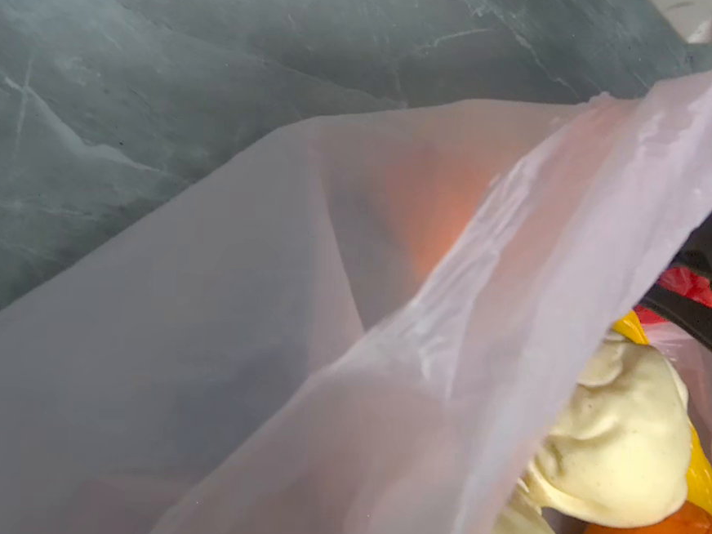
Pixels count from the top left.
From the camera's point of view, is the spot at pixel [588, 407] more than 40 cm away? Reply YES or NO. NO.
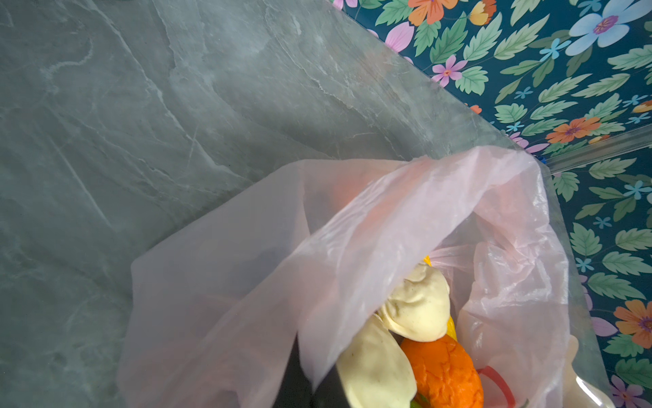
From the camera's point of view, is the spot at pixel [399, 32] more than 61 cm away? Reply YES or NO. NO.
